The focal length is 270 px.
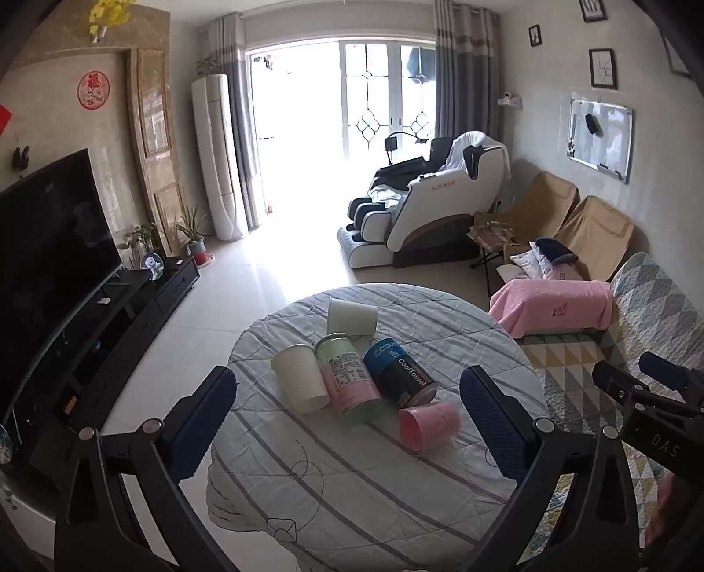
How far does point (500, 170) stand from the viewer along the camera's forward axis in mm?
1734

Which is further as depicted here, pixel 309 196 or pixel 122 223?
pixel 309 196

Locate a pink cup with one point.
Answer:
[429,424]

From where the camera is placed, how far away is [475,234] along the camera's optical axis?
5.835 feet

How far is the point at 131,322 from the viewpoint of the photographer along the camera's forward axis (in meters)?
1.243

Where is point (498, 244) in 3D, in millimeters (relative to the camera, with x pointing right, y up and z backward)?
(981, 288, -1536)

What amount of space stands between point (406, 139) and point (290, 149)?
1464 millimetres

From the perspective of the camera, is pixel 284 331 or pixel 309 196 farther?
pixel 309 196

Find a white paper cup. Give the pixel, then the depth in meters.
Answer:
(299, 378), 0.364 meters

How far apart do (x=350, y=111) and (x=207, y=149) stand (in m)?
1.499

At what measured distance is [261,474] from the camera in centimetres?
28.7

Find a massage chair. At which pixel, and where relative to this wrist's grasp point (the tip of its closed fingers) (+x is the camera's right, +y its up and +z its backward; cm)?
(431,206), offset (58.5, 60.0, -159.4)

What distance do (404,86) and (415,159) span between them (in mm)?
963

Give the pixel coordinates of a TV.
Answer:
[48, 263]

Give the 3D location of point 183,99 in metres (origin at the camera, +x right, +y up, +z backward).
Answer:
(-1.540, 1.796, -1.739)

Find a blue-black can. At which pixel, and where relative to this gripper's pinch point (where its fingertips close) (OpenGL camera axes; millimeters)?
(400, 374), offset (77, -85, -233)

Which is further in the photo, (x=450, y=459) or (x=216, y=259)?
(x=216, y=259)

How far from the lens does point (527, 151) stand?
1732 millimetres

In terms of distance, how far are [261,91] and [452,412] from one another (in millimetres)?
3418

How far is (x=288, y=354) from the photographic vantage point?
0.385 metres

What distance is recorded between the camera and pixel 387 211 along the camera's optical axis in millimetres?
1818

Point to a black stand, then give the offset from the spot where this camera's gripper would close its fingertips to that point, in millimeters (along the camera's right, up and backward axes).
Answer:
(145, 299), offset (-1311, -32, -1292)

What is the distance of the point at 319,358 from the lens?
40.1 cm
